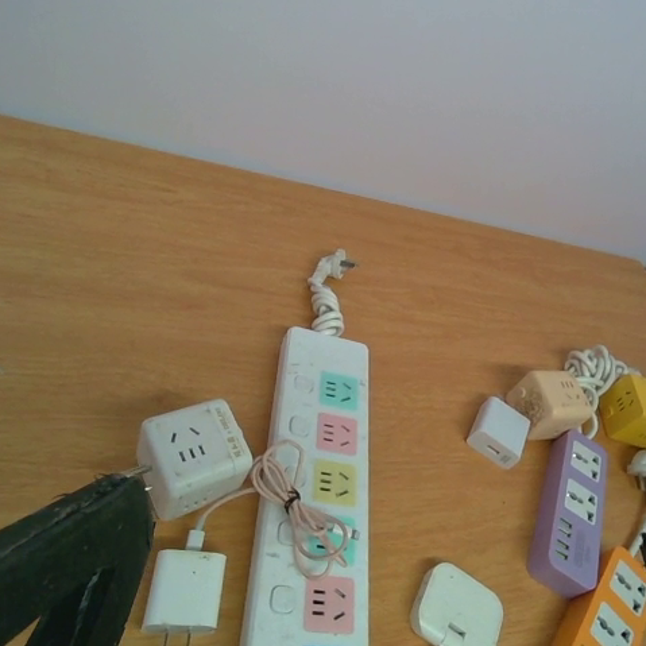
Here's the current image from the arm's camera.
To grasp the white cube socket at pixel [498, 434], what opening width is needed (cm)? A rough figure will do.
roughly 5 cm
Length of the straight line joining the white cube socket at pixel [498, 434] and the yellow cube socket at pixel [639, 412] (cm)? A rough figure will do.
My estimate is 18 cm.
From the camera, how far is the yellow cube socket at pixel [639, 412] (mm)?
Around 572 mm.
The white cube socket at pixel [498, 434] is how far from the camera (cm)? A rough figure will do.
Close to 50 cm.
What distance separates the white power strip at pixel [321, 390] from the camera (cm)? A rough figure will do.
Estimated at 45 cm.
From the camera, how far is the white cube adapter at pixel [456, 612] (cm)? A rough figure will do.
Roughly 39 cm from the viewpoint.
